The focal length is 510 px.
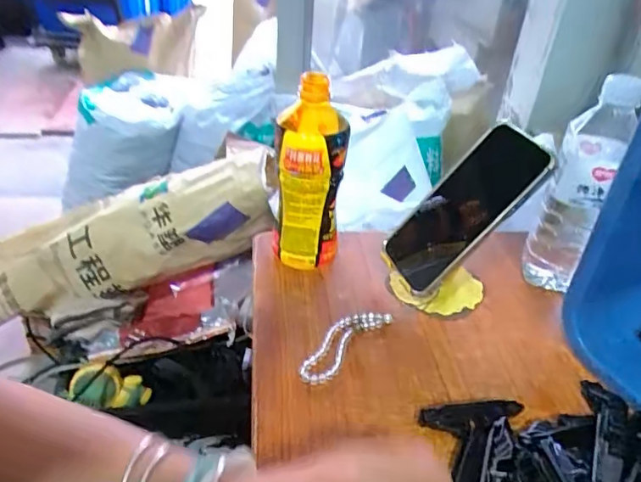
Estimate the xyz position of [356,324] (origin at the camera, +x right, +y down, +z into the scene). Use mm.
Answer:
(33, 76, 465)

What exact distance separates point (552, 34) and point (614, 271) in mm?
1311

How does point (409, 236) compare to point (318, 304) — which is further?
point (409, 236)

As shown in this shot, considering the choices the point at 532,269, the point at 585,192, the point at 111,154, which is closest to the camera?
the point at 585,192

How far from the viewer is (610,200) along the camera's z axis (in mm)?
414

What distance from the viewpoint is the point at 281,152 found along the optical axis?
0.467m

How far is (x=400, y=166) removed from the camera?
955mm

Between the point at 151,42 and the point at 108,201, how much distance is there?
732 millimetres

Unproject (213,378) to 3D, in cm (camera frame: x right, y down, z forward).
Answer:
(-16.7, 21.3, 79.1)

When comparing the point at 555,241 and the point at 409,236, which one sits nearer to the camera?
the point at 555,241

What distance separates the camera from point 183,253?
2.635 feet

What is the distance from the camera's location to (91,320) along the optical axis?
792 mm

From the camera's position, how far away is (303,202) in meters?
0.488

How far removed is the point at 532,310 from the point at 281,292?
25.3 cm

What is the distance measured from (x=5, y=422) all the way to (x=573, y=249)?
0.496 meters

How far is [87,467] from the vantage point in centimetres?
28.2

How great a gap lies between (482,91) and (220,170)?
976 mm

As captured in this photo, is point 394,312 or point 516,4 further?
point 516,4

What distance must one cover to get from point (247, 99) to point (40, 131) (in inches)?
59.19

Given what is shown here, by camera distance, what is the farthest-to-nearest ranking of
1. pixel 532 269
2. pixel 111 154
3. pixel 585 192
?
pixel 111 154
pixel 532 269
pixel 585 192

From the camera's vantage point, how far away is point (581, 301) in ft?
1.442

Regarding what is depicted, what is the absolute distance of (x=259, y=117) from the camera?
4.062 ft

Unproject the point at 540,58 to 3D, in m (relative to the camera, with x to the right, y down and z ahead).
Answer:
(0.678, -0.560, 1.565)
